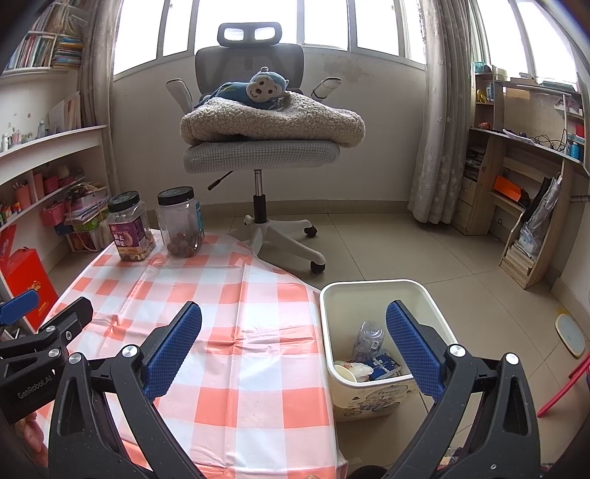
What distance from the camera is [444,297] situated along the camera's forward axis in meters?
0.743

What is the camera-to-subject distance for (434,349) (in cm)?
6.6

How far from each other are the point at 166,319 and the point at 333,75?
1.402 metres

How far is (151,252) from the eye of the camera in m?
0.531

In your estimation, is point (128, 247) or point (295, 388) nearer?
point (295, 388)

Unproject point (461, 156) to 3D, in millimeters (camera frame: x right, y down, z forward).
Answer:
(1022, -518, 1045)

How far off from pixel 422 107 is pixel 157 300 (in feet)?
5.626

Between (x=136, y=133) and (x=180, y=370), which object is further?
(x=136, y=133)

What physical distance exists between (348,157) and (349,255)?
0.654 m

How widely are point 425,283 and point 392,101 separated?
1118mm

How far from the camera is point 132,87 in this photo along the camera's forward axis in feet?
2.961

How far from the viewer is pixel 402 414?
38.9cm

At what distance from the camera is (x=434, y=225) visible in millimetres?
1322

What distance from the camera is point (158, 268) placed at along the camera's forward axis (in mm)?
469

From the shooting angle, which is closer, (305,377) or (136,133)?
(305,377)

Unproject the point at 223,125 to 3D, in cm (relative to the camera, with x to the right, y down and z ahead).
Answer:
(-18.9, -30.6, 52.9)

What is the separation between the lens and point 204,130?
1.744ft
